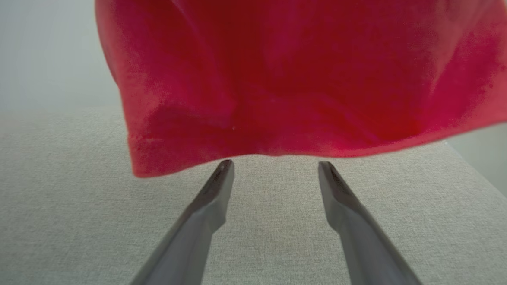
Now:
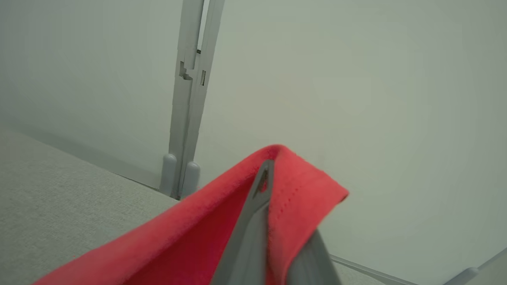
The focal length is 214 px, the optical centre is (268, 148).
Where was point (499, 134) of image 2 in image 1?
out of view
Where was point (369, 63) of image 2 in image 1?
out of view
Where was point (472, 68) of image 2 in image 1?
out of view
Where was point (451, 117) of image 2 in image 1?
out of view
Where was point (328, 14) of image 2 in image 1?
out of view
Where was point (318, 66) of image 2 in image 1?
out of view
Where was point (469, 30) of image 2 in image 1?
out of view
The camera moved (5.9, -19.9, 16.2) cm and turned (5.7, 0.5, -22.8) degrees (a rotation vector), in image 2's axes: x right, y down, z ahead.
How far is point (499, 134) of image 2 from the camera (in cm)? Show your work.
Same point in image 1: out of view, so can't triangulate
Estimated depth: about 45.3 cm
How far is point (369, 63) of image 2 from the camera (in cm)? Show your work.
Same point in image 1: out of view, so can't triangulate
Estimated depth: about 43.1 cm
